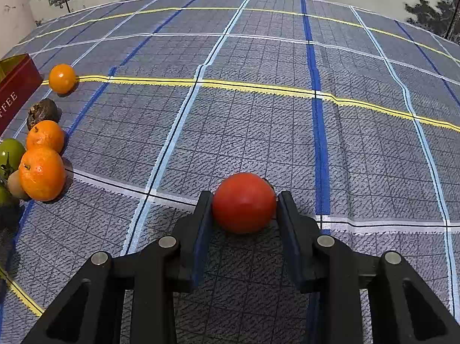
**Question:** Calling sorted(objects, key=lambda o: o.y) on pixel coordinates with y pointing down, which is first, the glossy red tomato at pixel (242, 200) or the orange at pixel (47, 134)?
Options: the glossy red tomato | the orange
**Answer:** the orange

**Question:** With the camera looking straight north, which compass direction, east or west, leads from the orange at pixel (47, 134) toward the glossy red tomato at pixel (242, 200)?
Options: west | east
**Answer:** east

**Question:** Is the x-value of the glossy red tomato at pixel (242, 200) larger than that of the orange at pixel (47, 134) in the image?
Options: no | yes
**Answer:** yes

